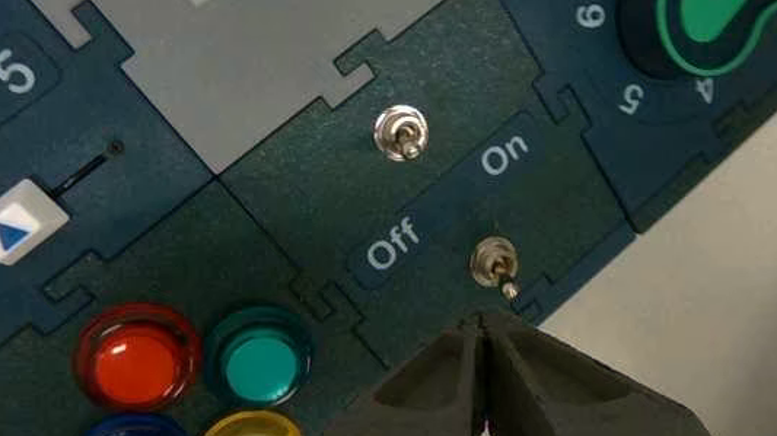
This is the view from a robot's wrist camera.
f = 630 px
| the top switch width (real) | 0.017 metres. |
